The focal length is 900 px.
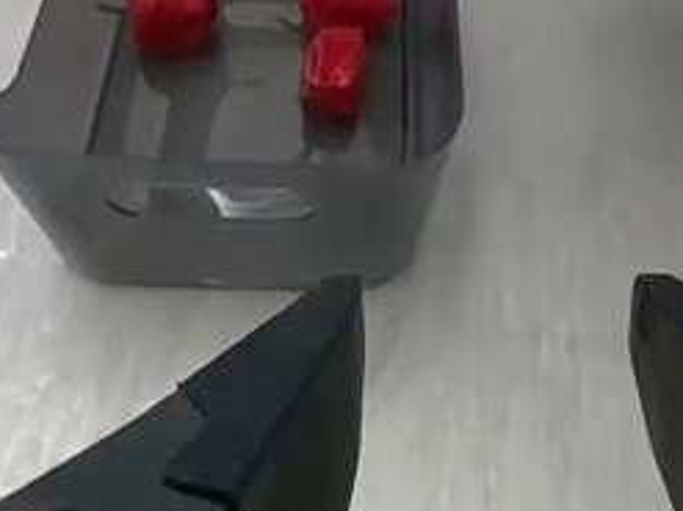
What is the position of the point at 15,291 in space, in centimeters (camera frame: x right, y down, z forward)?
(-10.7, 1.1, 30.9)

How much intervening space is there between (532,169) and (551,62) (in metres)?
0.059

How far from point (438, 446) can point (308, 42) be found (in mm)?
175

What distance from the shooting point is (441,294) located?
30.8 cm

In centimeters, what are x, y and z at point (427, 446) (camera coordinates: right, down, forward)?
(2.7, 5.8, 28.1)

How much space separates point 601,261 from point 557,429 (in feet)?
0.216

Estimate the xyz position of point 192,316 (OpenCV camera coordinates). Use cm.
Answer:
(-4.9, 1.9, 30.4)

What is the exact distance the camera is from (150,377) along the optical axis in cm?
29.3

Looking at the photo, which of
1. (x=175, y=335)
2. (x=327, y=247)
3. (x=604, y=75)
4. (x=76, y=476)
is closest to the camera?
(x=76, y=476)

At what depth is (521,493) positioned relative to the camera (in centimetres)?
27.3

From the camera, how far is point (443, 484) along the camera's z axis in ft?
0.901

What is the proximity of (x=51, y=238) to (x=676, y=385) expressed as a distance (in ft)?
0.763

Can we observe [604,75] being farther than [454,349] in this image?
Yes

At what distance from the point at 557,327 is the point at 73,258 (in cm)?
16.0

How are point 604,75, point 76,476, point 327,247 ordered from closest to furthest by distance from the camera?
point 76,476, point 327,247, point 604,75

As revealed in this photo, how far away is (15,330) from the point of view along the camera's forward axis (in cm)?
30.1

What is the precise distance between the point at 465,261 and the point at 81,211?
0.426 ft

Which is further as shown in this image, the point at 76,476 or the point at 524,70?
the point at 524,70

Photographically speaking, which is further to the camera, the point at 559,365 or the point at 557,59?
the point at 557,59

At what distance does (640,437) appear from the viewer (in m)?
0.281

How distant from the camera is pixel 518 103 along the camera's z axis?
0.352 metres

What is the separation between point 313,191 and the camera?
246mm

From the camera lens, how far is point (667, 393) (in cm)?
9.4
